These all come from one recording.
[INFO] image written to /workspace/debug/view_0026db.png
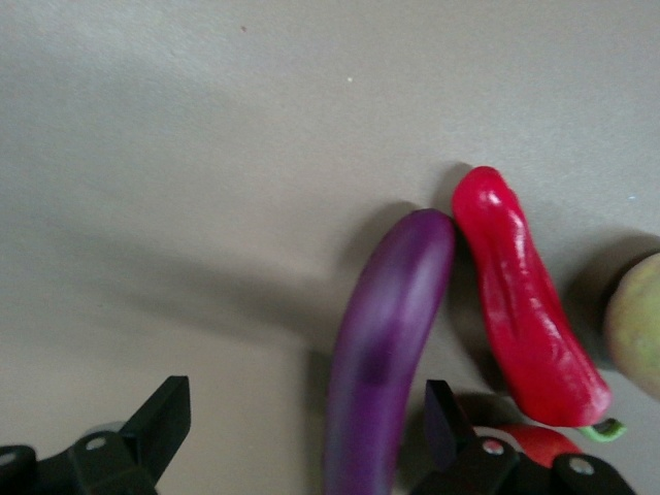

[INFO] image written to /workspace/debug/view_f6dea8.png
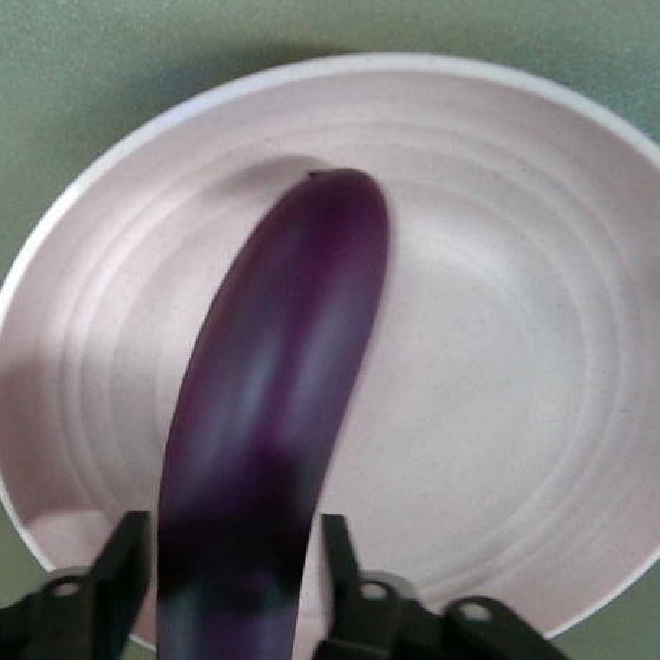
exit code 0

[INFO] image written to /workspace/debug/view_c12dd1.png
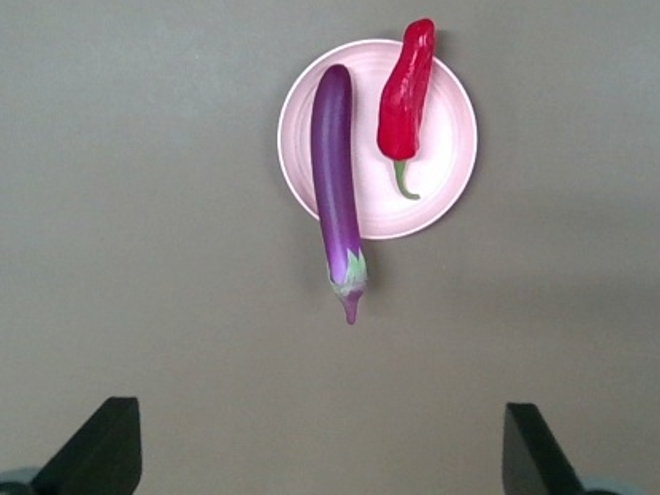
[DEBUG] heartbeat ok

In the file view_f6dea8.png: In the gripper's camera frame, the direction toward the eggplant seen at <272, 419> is up.
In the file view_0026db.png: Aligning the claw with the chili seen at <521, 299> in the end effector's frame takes 92 mm right and 40 mm up.
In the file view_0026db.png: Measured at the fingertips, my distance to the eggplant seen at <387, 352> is 39 mm.
